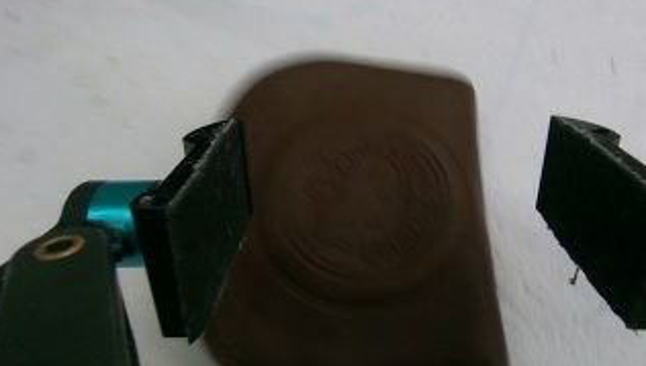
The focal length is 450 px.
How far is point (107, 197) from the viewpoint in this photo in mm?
85

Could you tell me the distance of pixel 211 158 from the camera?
89 mm

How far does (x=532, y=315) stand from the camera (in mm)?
133

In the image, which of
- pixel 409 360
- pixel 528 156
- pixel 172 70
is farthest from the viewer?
pixel 172 70

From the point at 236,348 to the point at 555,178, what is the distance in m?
0.09

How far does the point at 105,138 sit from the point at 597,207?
16.6cm

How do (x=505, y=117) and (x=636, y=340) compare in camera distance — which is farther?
(x=505, y=117)

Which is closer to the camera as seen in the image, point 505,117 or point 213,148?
point 213,148

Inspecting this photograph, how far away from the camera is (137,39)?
7.97 inches

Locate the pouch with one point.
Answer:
[366,234]

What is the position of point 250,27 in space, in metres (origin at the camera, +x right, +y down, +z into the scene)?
(-0.033, -0.071, 0.204)

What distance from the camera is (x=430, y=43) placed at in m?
0.19

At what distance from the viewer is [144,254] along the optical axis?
0.242 feet

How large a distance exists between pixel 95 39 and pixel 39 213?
0.284ft

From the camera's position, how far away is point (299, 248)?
0.13 metres

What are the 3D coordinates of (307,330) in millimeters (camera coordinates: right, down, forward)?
(-4, 39, 119)

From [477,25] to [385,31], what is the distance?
0.143 feet

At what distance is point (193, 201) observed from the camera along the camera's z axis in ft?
0.26
